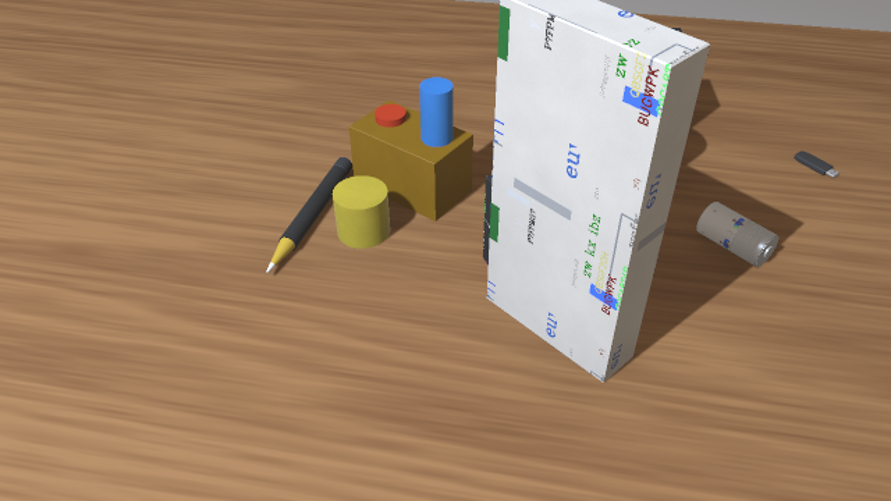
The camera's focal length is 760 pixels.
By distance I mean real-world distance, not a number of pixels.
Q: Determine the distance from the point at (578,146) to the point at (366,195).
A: 20.3 centimeters
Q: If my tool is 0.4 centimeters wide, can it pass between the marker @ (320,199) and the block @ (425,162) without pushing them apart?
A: yes
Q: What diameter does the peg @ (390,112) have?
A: 2.4 centimeters
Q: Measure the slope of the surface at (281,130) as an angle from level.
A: 0 deg
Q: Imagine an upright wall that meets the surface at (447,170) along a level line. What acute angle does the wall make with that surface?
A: 0 deg
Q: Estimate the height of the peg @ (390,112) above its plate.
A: 0.6 centimeters
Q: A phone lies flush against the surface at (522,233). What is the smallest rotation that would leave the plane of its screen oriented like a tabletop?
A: 90 deg
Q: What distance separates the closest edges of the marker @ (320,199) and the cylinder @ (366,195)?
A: 1.7 centimeters
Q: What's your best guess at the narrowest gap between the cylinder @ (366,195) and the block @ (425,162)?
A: 2.1 centimeters
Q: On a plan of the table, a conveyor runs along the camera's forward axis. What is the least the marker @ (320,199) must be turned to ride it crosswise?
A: 72 deg
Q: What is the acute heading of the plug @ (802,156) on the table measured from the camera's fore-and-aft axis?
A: 35 deg
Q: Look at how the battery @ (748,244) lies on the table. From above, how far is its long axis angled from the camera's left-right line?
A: 50 deg
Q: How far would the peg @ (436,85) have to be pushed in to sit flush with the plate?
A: 4.4 centimeters
